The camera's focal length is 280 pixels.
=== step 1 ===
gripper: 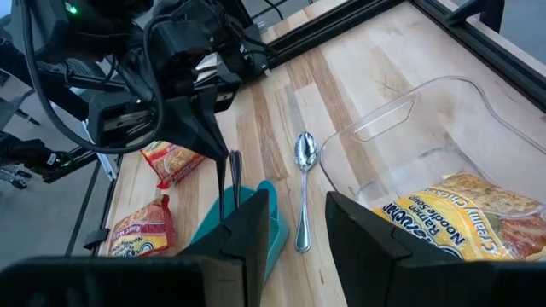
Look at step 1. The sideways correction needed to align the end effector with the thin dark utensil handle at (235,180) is 61 millimeters left.
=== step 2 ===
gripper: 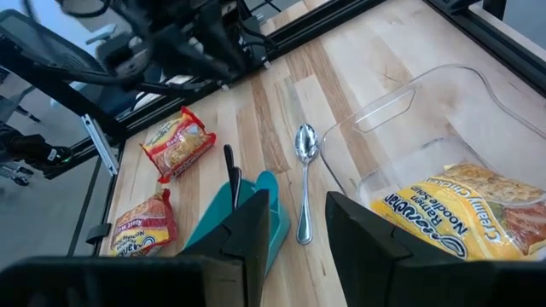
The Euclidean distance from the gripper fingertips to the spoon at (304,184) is 295 millimeters.
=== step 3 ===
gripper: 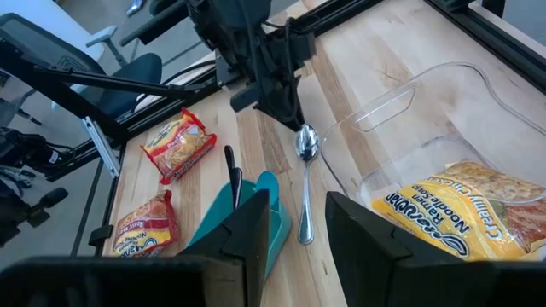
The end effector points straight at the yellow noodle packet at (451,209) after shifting 140 millimeters right and 69 millimeters down.
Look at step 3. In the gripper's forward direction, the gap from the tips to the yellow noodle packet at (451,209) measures 105 millimeters.
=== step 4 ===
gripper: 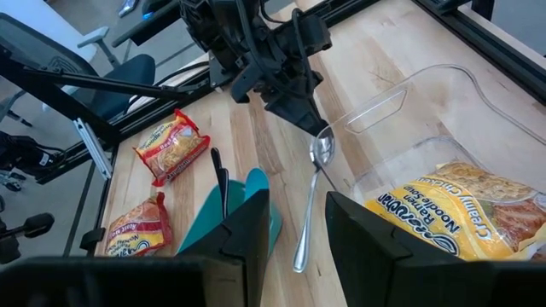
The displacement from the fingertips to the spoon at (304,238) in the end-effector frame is 29 millimeters right, 169 millimeters down and 198 millimeters forward.
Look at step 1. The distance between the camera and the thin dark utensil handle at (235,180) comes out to 366 millimeters.
